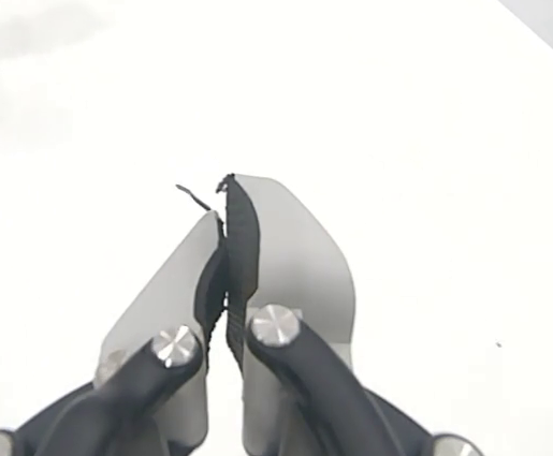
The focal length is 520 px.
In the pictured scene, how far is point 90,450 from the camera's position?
68 mm

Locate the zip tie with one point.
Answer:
[186, 195]

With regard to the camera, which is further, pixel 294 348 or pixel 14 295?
pixel 14 295

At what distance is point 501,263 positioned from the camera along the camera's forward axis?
359 mm

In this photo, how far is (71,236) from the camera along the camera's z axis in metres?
0.340

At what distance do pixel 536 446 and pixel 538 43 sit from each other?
0.344 metres

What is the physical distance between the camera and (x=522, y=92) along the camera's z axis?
430 mm

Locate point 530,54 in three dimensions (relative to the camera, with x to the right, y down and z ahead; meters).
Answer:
(0.226, -0.157, 0.452)

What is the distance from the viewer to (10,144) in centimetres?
37.0

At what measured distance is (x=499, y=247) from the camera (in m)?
0.365

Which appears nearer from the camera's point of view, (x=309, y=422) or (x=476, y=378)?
(x=309, y=422)

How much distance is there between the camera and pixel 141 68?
0.414 meters

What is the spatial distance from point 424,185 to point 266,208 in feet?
0.983

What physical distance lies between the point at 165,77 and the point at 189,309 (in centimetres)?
36.0

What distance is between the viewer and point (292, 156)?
0.386 metres

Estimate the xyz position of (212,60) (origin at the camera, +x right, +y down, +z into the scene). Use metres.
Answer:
(-0.056, -0.150, 0.424)

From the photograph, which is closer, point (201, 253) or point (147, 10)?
point (201, 253)

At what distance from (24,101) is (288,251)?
37.8 centimetres
